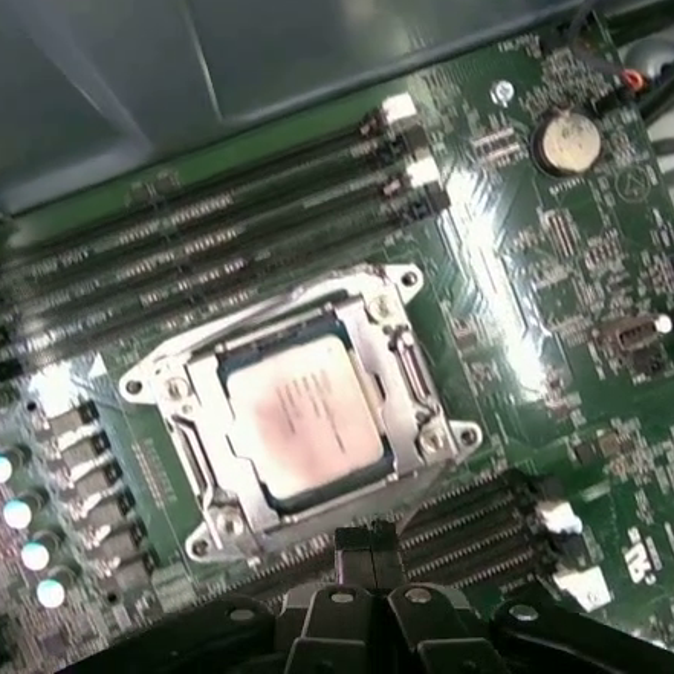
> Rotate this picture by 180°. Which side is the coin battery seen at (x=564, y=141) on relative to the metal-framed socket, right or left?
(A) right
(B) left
B
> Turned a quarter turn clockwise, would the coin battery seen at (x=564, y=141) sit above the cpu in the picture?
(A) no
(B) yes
A
